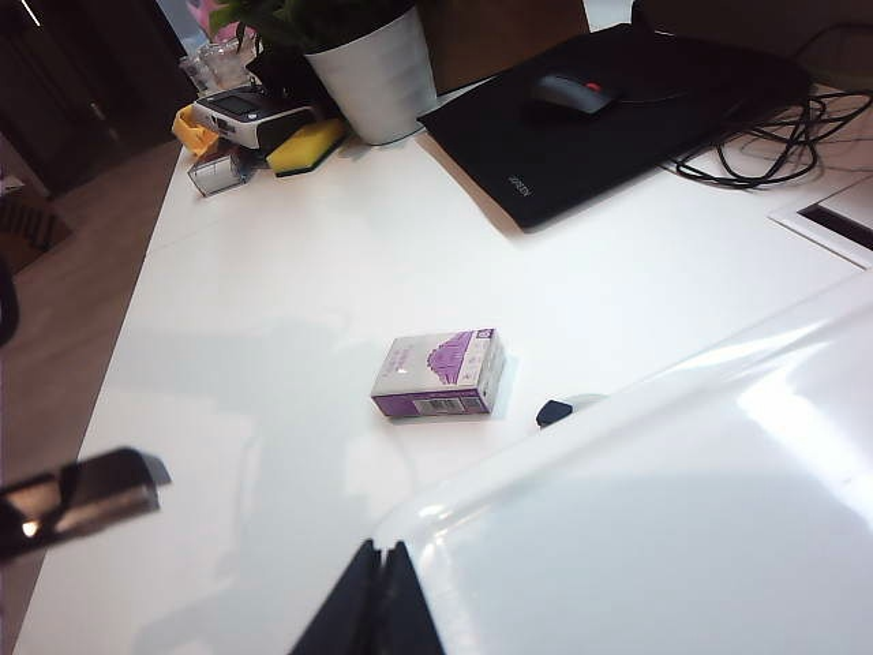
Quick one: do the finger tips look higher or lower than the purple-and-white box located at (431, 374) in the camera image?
Lower
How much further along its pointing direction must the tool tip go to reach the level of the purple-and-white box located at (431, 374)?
Around 25.2 centimeters
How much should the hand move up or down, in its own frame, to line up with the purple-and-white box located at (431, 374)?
Down: 14.7 centimeters
